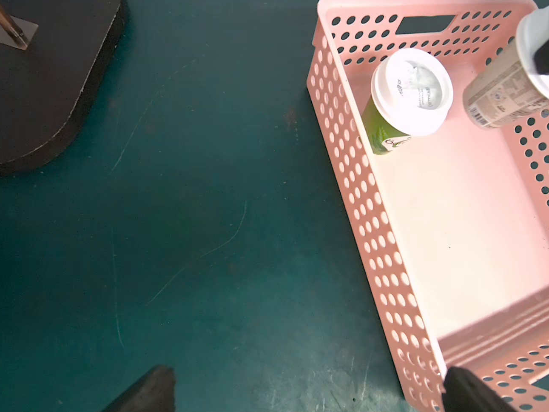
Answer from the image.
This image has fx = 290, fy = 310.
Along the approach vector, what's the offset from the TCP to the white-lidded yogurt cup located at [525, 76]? approximately 156mm
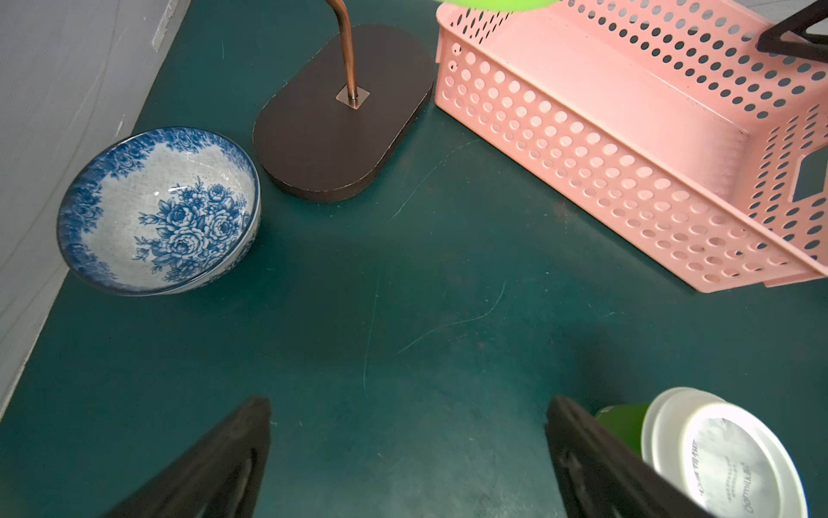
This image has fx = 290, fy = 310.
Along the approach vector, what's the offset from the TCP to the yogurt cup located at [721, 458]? approximately 26mm
